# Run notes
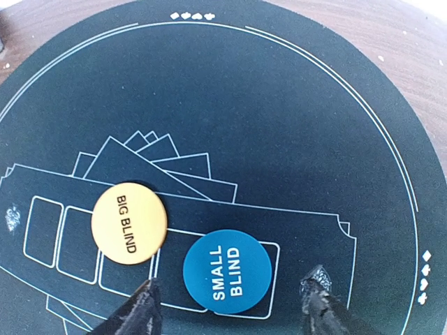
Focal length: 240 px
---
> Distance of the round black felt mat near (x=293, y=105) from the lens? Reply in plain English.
Seen from the camera, the round black felt mat near (x=293, y=105) lies at a depth of 15.6cm.
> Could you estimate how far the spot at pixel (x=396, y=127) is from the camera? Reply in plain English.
The z-distance from the camera to the spot at pixel (x=396, y=127) is 15.3cm.
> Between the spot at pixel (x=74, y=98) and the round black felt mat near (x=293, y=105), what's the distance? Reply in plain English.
Going straight from the spot at pixel (x=74, y=98) to the round black felt mat near (x=293, y=105) covers 16.8cm.
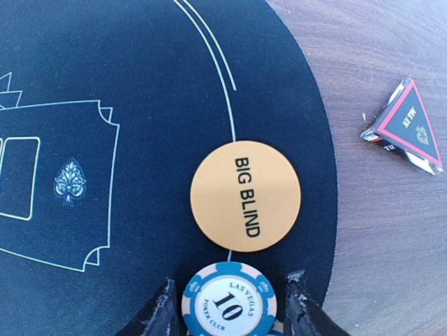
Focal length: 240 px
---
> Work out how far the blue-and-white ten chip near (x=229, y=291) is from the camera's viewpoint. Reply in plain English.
Relative to the camera, the blue-and-white ten chip near (x=229, y=291) sits at a depth of 8.7cm.
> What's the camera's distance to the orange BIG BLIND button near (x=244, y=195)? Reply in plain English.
The camera sees the orange BIG BLIND button near (x=244, y=195) at a depth of 10.0cm.
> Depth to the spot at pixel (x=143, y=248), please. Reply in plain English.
The spot at pixel (x=143, y=248) sits 9.7cm from the camera.
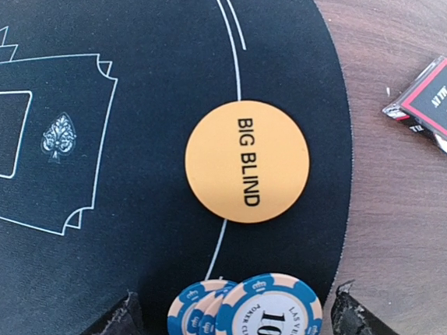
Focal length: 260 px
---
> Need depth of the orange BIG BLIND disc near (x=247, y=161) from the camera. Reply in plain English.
From the lens, the orange BIG BLIND disc near (x=247, y=161) is about 10.1cm away.
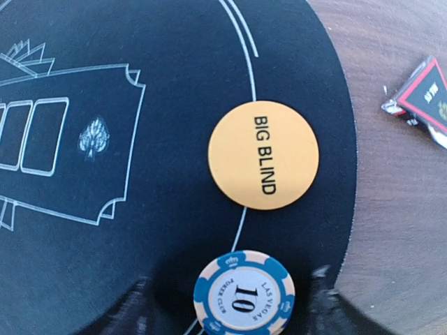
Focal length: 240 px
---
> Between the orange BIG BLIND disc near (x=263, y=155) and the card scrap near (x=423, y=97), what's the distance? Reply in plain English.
A string stretched from the orange BIG BLIND disc near (x=263, y=155) to the card scrap near (x=423, y=97) would measure 10.1cm.
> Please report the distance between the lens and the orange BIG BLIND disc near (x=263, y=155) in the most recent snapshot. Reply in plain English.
The distance from the camera to the orange BIG BLIND disc near (x=263, y=155) in the most recent snapshot is 10.0cm.
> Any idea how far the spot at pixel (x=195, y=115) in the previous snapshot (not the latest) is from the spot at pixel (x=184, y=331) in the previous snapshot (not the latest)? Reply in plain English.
The spot at pixel (x=195, y=115) in the previous snapshot (not the latest) and the spot at pixel (x=184, y=331) in the previous snapshot (not the latest) sit about 8.8cm from each other.
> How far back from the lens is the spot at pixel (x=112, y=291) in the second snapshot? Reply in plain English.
The spot at pixel (x=112, y=291) in the second snapshot lies at roughly 9.2cm from the camera.
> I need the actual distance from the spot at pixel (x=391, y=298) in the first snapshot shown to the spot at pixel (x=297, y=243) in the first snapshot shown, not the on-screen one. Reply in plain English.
A string stretched from the spot at pixel (x=391, y=298) in the first snapshot shown to the spot at pixel (x=297, y=243) in the first snapshot shown would measure 8.3cm.
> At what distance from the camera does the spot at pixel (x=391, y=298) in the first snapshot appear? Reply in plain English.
The distance between the lens and the spot at pixel (x=391, y=298) in the first snapshot is 11.5cm.
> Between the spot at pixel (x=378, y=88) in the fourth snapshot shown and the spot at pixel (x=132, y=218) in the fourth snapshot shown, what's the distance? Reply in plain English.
Measured in 3D, the distance from the spot at pixel (x=378, y=88) in the fourth snapshot shown to the spot at pixel (x=132, y=218) in the fourth snapshot shown is 14.6cm.
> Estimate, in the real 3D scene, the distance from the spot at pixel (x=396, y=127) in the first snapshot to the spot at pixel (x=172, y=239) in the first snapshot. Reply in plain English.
The straight-line distance between the spot at pixel (x=396, y=127) in the first snapshot and the spot at pixel (x=172, y=239) in the first snapshot is 18.1cm.
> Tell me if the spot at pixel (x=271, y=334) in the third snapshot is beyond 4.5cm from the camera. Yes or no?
yes
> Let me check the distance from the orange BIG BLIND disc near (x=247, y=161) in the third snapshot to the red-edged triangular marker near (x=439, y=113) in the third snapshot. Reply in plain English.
Between the orange BIG BLIND disc near (x=247, y=161) in the third snapshot and the red-edged triangular marker near (x=439, y=113) in the third snapshot, the distance is 10.5cm.
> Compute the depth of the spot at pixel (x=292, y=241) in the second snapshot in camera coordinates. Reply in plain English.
In camera coordinates, the spot at pixel (x=292, y=241) in the second snapshot has a depth of 10.1cm.
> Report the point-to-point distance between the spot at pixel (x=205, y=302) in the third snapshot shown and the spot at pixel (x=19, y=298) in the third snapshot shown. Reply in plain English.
The Euclidean distance from the spot at pixel (x=205, y=302) in the third snapshot shown to the spot at pixel (x=19, y=298) in the third snapshot shown measures 9.6cm.
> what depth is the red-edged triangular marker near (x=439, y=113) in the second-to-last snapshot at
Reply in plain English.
In camera coordinates, the red-edged triangular marker near (x=439, y=113) in the second-to-last snapshot has a depth of 10.2cm.
